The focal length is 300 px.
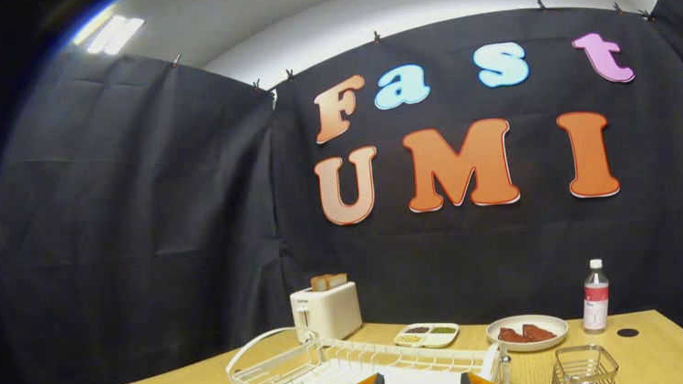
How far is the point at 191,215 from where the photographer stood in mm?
1036

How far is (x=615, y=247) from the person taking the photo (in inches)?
20.60

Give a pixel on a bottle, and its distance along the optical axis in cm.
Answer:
[595,295], 40.6 cm

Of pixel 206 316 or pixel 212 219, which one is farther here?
pixel 212 219

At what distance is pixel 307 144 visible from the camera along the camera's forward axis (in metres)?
1.28

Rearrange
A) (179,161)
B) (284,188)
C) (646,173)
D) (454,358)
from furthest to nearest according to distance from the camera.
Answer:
(284,188) → (179,161) → (646,173) → (454,358)

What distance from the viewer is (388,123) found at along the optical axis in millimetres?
1043

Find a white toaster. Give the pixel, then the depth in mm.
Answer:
(325,308), 676 mm

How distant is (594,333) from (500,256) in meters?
0.37

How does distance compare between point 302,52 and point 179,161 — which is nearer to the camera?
point 179,161

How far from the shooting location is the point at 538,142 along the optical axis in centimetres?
71.2

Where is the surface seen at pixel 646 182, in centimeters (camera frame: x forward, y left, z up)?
(49.0, -79.0, 9.5)

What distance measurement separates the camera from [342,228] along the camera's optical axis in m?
1.09

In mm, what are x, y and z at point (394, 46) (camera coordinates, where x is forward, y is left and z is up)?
(1110, -166, 712)

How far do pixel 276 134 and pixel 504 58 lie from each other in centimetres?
105.1

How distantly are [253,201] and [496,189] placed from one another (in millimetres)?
952

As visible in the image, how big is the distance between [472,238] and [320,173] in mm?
659

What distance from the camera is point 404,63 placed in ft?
3.47

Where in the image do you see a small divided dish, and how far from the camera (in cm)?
(427,334), 61.2 cm

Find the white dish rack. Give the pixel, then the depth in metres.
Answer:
[301,375], 0.470 metres

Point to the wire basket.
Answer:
(584, 382)

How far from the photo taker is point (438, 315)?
31.75 inches
